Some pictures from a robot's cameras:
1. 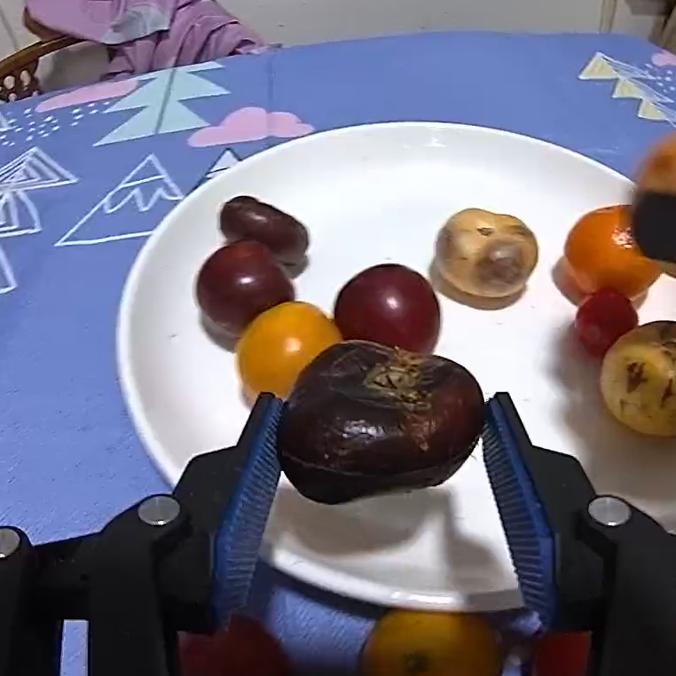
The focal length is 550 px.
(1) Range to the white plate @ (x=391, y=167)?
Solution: 0.297m
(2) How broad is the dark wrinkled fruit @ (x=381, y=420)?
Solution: 0.040m
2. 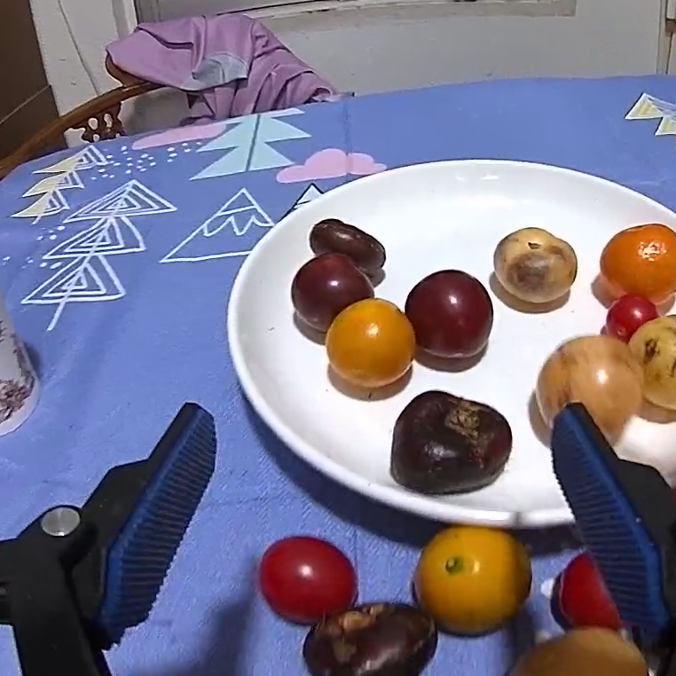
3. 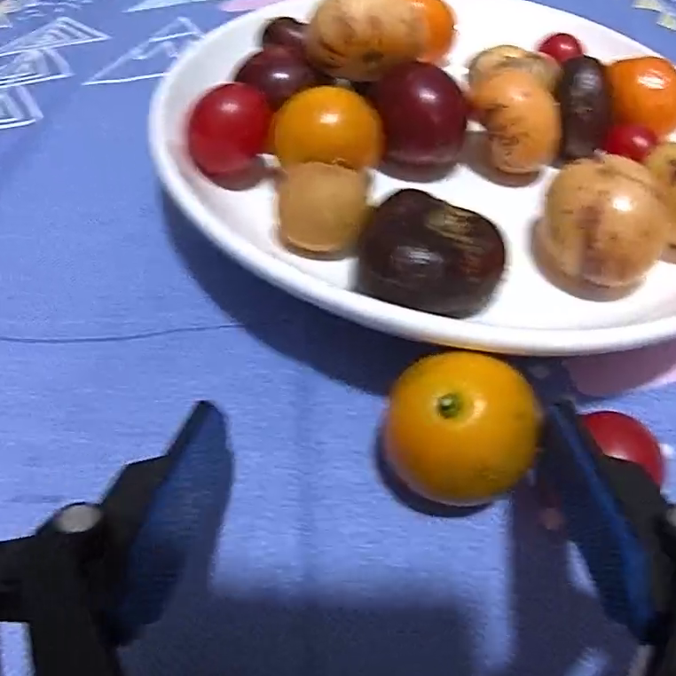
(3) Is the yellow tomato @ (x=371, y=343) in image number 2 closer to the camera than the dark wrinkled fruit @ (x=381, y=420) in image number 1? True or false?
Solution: false
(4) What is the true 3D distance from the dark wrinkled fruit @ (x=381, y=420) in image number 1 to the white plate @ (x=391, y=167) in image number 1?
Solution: 0.212m
